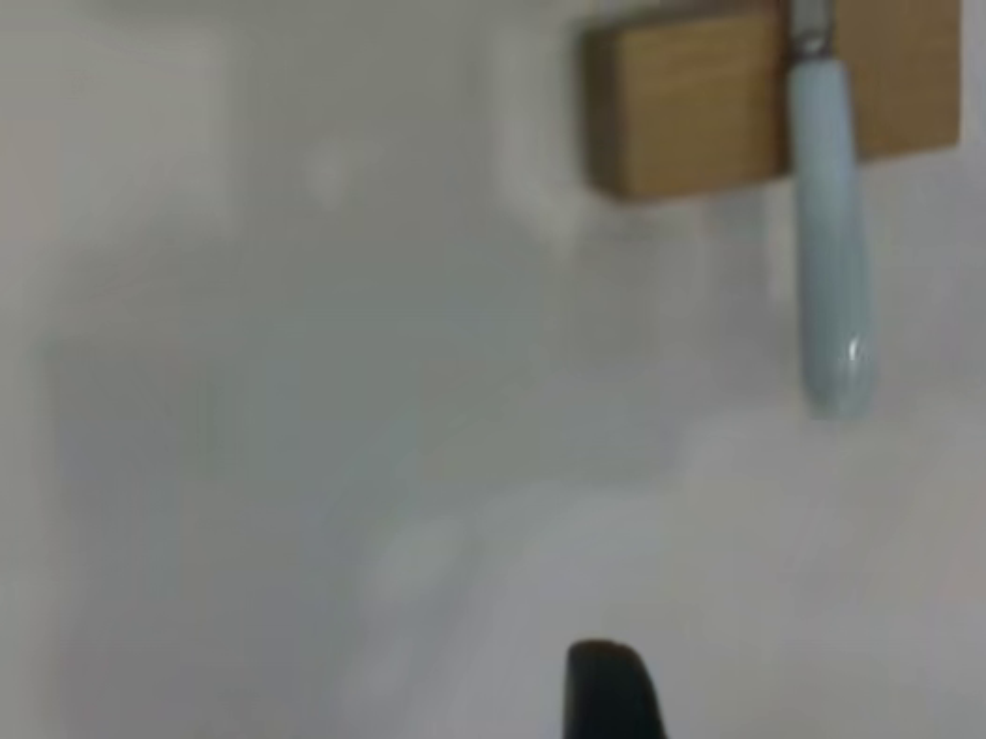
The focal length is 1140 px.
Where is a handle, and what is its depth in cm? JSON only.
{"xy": [835, 267], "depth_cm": 19.9}
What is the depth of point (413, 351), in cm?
24.1
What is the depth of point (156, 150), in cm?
22.5
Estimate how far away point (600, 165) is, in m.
0.22
